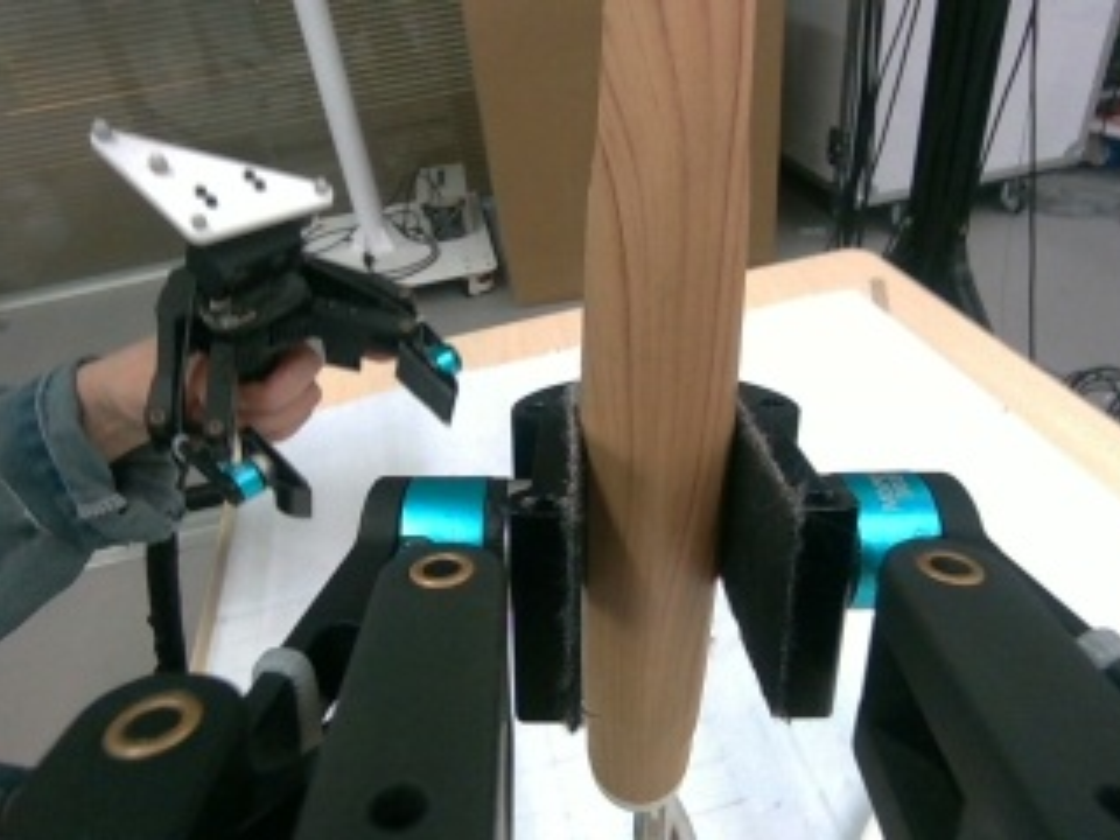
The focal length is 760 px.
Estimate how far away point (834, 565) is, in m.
0.075
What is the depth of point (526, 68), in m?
1.731
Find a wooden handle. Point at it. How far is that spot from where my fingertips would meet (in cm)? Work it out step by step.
Where the fingertips would meet: pixel (631, 462), depth: about 11.2 cm
Wooden handle: pixel (670, 166), depth: about 7.5 cm
Forward = object depth - fingertip depth = 7.5 - 11.2 = -3.7 cm
Right of the fingertips: about 0.1 cm
Down from the fingertips: about -3.1 cm
Total distance = sqrt(forward^2 + right^2 + down^2) = sqrt((-3.7)^2 + 0.1^2 + (-3.1)^2) = 4.8 cm
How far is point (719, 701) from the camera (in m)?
0.351
